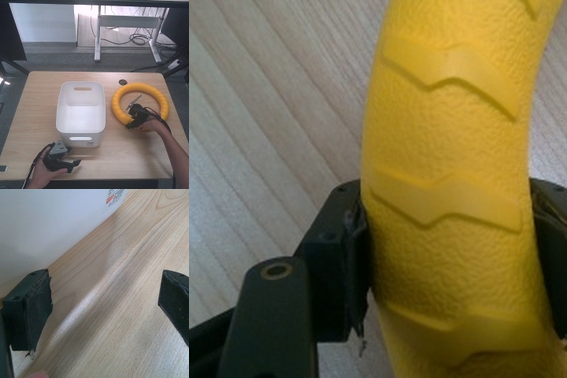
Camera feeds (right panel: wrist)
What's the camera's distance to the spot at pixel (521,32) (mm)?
Maybe 64 mm.

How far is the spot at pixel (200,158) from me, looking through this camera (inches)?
Maybe 4.7 in.

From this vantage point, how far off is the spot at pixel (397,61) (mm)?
I'd estimate 66 mm.

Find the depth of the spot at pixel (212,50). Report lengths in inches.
That's 4.7 in.

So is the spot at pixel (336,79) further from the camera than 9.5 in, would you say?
no

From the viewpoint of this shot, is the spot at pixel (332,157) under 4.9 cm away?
no

